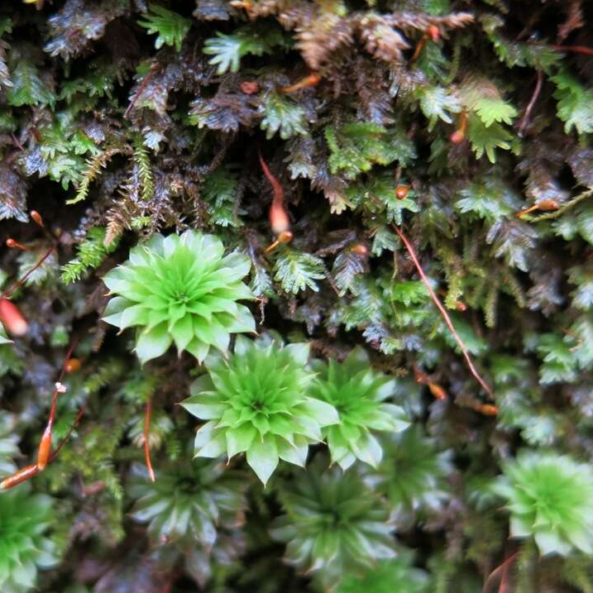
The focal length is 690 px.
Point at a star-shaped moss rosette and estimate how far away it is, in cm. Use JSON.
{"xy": [181, 295], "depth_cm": 5.3}
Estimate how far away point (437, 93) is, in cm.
5.4
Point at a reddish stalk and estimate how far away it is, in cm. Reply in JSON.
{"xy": [443, 313], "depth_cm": 6.0}
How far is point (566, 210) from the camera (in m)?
0.059
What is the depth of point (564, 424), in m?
0.066
